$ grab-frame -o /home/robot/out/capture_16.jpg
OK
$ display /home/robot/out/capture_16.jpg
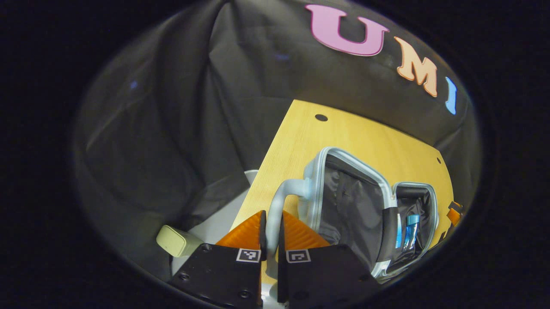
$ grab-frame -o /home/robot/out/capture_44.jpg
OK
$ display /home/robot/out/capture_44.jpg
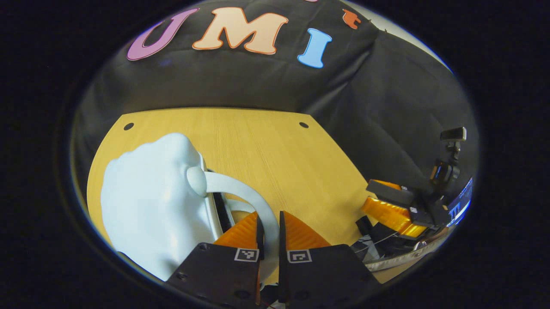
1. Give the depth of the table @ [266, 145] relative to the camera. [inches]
19.0 inches
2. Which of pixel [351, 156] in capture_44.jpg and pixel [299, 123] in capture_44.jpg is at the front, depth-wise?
Pixel [299, 123] in capture_44.jpg
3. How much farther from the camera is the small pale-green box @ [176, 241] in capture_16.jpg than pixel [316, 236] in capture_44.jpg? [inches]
13.8 inches
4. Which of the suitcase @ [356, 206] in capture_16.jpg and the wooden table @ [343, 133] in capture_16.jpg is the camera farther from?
The wooden table
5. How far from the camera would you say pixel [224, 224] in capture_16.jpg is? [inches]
30.1 inches
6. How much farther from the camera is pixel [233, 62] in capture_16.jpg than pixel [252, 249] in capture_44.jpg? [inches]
14.0 inches
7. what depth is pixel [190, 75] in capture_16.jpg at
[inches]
13.2 inches
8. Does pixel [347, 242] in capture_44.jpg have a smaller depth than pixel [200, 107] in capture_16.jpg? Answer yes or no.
Yes
